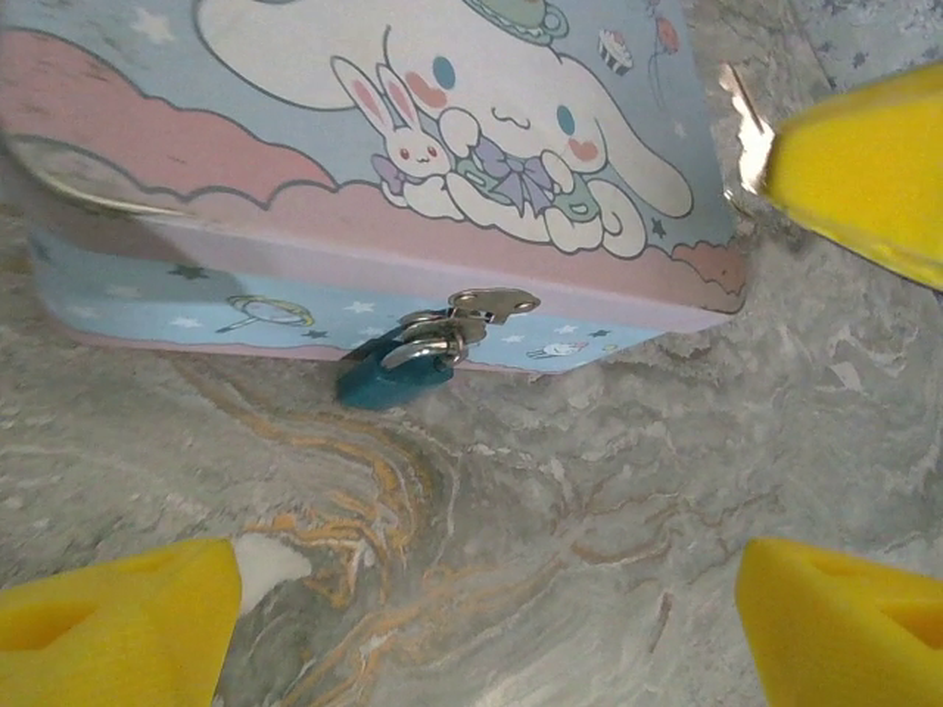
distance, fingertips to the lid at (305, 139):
7.8 centimeters
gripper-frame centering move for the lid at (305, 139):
left 3.1 centimeters; up 6.2 centimeters
